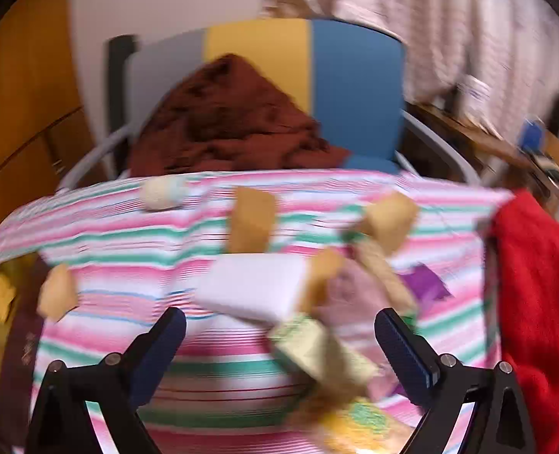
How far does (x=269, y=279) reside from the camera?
0.176 m

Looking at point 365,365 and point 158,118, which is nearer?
point 365,365

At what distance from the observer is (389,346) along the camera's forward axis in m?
0.086

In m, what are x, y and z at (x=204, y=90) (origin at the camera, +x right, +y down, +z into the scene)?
(-0.255, -0.472, 0.682)

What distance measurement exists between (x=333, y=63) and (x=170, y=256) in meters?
0.813

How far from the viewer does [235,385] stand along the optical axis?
0.500 feet

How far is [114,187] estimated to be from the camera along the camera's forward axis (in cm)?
37.9

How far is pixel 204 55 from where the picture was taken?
66.3cm

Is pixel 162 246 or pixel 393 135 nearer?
pixel 162 246

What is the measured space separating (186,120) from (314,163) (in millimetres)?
480

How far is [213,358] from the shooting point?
0.550ft

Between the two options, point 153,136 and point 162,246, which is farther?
point 153,136

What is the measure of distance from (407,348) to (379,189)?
311mm

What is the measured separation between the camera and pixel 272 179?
366 mm

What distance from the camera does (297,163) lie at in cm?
61.0

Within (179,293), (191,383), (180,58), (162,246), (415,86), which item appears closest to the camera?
(191,383)

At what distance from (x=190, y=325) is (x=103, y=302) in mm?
118

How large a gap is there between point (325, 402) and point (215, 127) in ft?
2.571

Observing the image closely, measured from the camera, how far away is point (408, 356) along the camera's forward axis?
0.226ft

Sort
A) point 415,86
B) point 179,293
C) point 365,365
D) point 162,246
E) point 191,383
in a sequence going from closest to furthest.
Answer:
point 365,365 < point 191,383 < point 179,293 < point 162,246 < point 415,86

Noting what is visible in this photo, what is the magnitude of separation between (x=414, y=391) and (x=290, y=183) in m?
0.322

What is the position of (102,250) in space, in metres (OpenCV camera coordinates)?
(-0.244, 0.028, 0.257)

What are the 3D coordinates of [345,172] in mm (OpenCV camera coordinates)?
(112, -94, 384)
